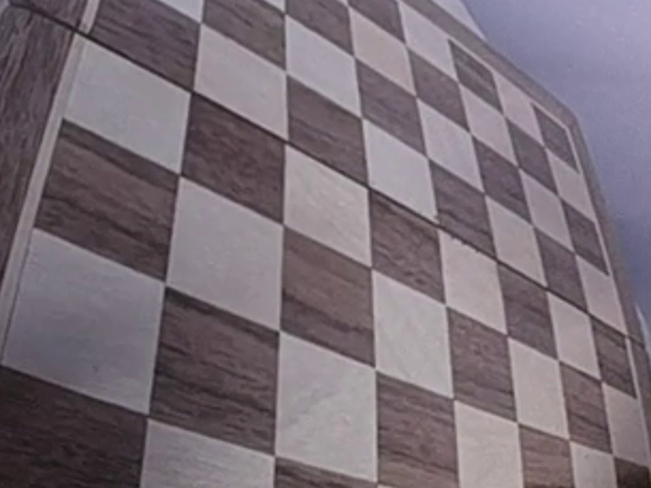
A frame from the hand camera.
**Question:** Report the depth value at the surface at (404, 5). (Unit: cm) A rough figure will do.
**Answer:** That's 31 centimetres.

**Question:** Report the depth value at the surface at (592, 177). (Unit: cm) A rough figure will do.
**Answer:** That's 37 centimetres.

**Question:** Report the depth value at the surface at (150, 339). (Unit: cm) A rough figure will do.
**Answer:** That's 15 centimetres.

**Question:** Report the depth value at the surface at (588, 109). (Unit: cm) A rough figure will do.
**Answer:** That's 48 centimetres.

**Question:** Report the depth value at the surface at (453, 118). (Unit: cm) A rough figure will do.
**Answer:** That's 29 centimetres.

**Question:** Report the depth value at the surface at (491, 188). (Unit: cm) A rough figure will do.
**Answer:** That's 28 centimetres.

